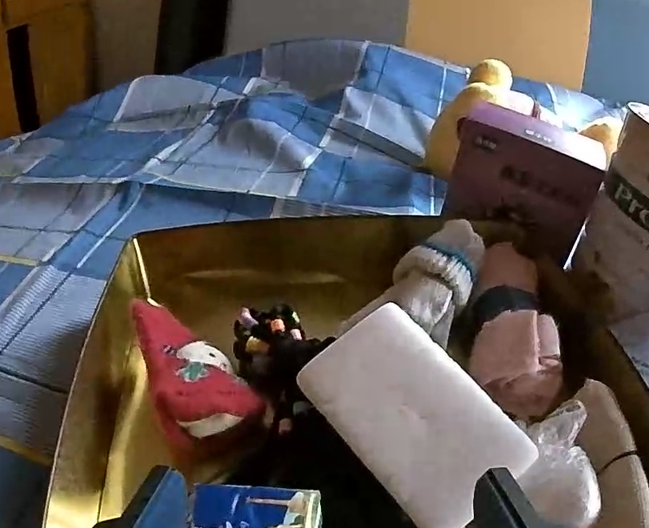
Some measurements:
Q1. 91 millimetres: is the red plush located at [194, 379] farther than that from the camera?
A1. yes

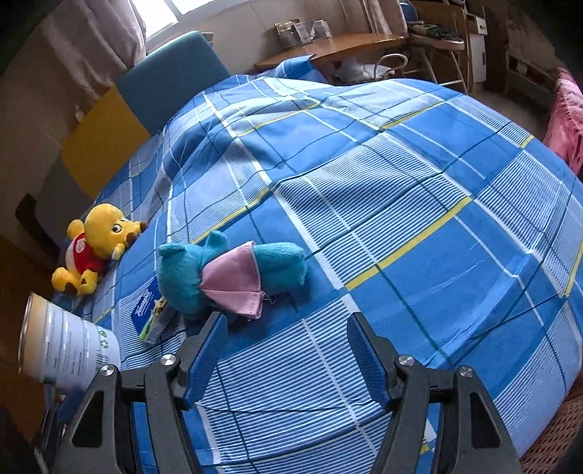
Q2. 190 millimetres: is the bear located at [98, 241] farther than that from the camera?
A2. yes

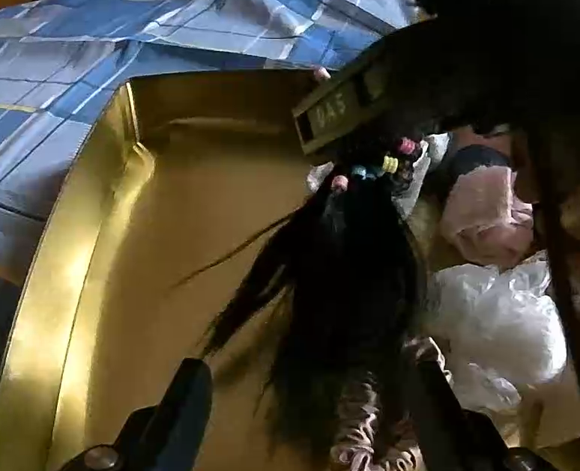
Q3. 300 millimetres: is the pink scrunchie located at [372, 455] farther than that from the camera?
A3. no

